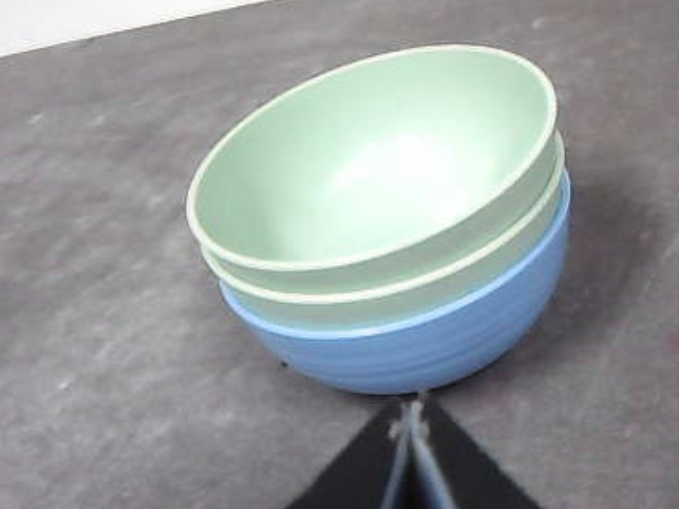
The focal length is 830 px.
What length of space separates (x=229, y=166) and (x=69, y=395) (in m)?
0.133

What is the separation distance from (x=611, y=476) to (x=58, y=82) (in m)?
0.676

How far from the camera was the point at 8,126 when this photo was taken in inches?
28.43

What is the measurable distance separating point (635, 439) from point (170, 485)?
16.7 cm

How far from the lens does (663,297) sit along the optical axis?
1.007ft

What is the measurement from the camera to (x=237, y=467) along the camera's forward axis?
1.016 ft

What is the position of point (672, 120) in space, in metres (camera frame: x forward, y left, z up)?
(0.402, -0.165, 0.067)

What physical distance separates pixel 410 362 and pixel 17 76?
2.290 feet

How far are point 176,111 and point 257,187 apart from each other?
314mm

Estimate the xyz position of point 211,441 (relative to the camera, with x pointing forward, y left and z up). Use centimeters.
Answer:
(32.6, 4.9, -7.2)

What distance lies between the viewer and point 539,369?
0.979ft

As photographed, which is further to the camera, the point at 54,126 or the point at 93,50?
the point at 93,50

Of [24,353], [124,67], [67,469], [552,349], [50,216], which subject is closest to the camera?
[552,349]

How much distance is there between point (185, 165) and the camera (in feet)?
1.791

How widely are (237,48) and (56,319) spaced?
0.347 metres

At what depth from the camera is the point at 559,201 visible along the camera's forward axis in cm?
27.8

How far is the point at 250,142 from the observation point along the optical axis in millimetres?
338

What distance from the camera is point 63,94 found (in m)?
0.751

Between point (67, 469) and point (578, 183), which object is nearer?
point (67, 469)

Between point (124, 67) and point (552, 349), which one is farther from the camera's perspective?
point (124, 67)

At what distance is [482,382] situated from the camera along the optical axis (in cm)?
30.3

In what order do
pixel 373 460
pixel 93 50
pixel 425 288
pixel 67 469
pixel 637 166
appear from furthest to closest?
pixel 93 50 > pixel 637 166 > pixel 67 469 > pixel 425 288 > pixel 373 460

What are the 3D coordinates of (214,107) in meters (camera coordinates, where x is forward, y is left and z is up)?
(0.615, 0.090, 0.107)
